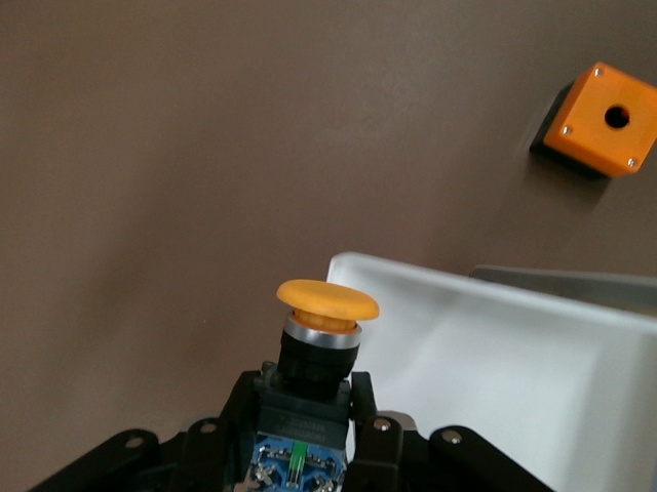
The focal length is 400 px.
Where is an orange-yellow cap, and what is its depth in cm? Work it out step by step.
Location: (324, 306)
Edges: (277, 295), (376, 317)
Apparent span = sqrt((376 - 277)^2 + (317 - 295)^2) = 101 px
True span: about 3.7 cm
Depth = focal length * true span / apparent span = 400 * 3.7 / 101 = 14.7 cm
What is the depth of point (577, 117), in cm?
35.1
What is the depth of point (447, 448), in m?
0.103
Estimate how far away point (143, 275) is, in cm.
44.2
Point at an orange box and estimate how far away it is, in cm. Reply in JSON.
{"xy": [601, 118], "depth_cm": 34.9}
